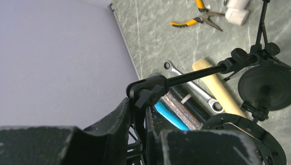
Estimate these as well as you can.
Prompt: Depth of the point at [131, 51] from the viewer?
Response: about 60.9 centimeters

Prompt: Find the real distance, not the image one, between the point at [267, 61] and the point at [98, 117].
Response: about 44.5 centimeters

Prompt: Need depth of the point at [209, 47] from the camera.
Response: about 41.2 centimeters

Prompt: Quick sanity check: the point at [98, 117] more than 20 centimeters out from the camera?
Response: yes

